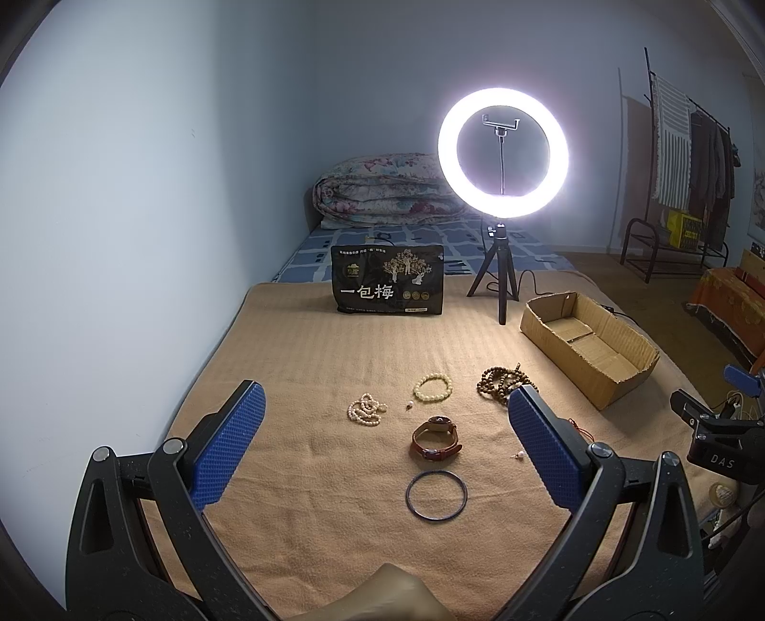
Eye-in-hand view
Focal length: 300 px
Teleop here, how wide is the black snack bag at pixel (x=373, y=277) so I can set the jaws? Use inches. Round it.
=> Maybe 6 in.
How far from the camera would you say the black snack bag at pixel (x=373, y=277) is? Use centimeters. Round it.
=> Approximately 62 cm.
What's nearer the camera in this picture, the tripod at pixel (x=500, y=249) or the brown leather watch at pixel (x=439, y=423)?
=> The brown leather watch, I think.
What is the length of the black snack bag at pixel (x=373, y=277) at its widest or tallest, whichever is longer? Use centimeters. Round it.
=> Maybe 23 cm.
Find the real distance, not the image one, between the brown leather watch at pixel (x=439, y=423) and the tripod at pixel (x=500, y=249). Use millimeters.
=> The distance is about 386 mm.
